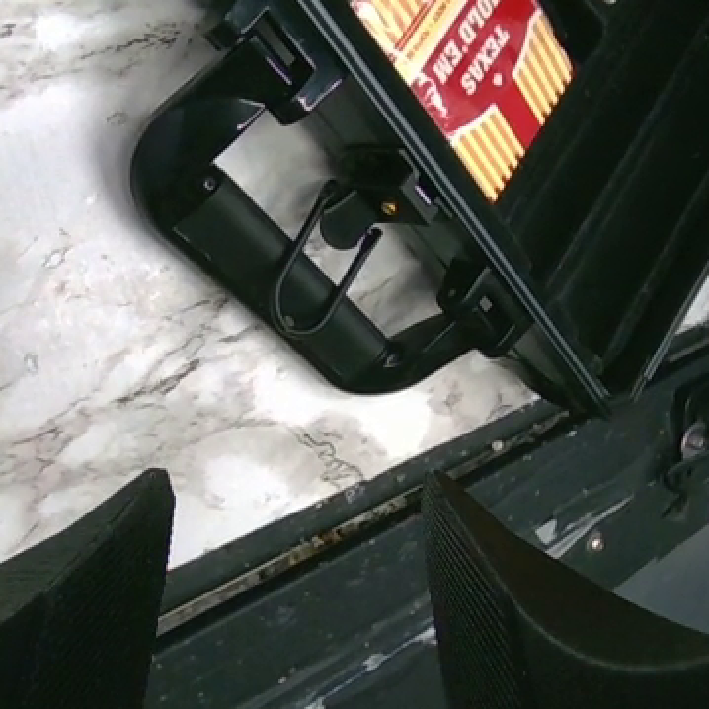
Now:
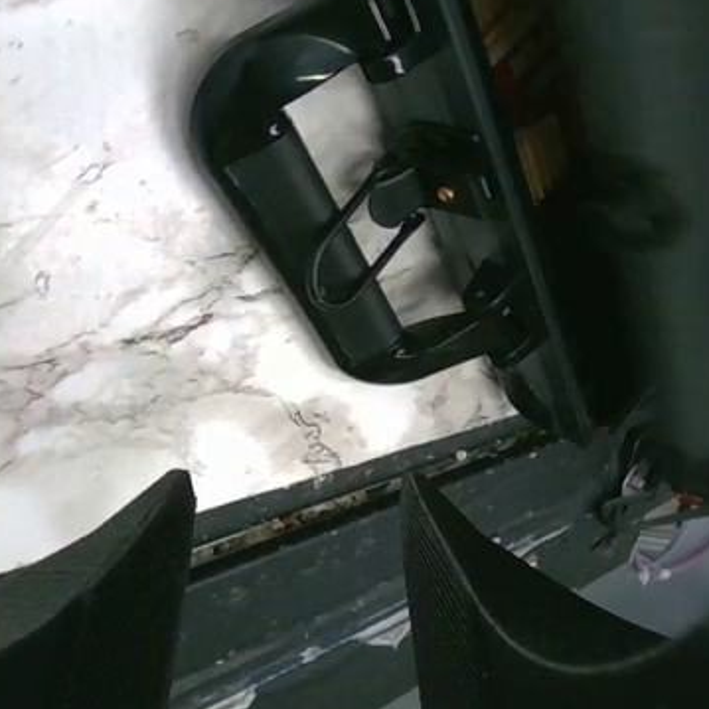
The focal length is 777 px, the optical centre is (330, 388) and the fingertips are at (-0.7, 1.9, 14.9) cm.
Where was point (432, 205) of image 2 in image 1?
[383, 219]
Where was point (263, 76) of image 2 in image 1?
[187, 138]
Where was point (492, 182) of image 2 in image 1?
[428, 188]
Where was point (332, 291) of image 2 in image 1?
[300, 318]
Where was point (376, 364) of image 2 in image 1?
[368, 376]
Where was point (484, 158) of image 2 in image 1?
[414, 169]
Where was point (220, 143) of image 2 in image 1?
[163, 206]
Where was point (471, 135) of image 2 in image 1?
[396, 150]
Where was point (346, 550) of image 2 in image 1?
[389, 556]
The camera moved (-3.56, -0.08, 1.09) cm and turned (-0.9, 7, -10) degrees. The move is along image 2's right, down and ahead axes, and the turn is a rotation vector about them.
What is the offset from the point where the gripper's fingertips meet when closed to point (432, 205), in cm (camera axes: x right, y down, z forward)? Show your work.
In image 1: (383, 219)
Lens distortion: small
With the camera's turn undone = (383, 219) rotated by (0.9, -7, 10) degrees = (318, 210)
Disparity in x = 318 − 432 = -114 px
Pixels from centre = 318 − 330 = -12 px
Depth = (focal length × move right − pixels from centre × move ahead) / disparity = (777 × (-3.56) − (-12) × 1.09) / (-114) = (-2766.12 − (-13.08)) / (-114) = -2753.04 / (-114) = 24.1 cm
Right of the camera = (x − centre x) × depth / focal length = (432 − 330) × 24.1 / 777 = 3.2 cm
Down from the camera = (y − centre y) × depth / focal length = (205 − 388) × 24.1 / 777 = -5.7 cm
From the fingertips = (right, down, depth) − fingertips = (3.2, -5.7, 24.1) − (-0.7, 1.9, 14.9) = (3.9, -7.6, 9.2) cm
Between the fingers? no
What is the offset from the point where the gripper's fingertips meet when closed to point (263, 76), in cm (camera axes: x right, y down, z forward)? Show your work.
In image 1: (187, 138)
Lens distortion: small
With the camera's turn undone = (187, 138) rotated by (0.9, -7, 10) degrees = (134, 87)
Disparity in x = 134 − 263 = -129 px
Pixels from centre = 134 − 330 = -196 px
Depth = (focal length × move right − pixels from centre × move ahead) / disparity = (777 × (-3.56) − (-196) × 1.09) / (-129) = (-2766.12 − (-213.64)) / (-129) = -2552.48 / (-129) = 19.8 cm
Right of the camera = (x − centre x) × depth / focal length = (263 − 330) × 19.8 / 777 = -1.7 cm
Down from the camera = (y − centre y) × depth / focal length = (76 − 388) × 19.8 / 777 = -8.0 cm
From the fingertips = (right, down, depth) − fingertips = (-1.7, -8.0, 19.8) − (-0.7, 1.9, 14.9) = (-1.0, -9.9, 4.9) cm
Between the fingers? no
